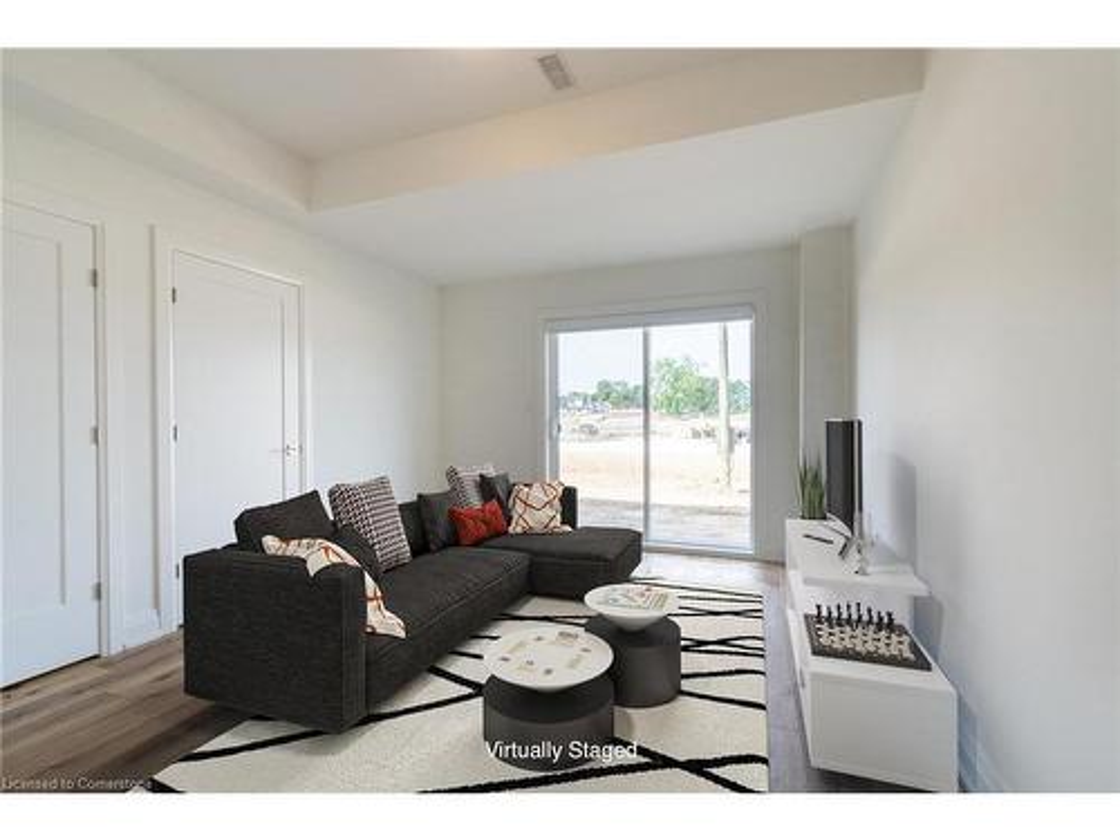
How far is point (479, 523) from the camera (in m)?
3.279
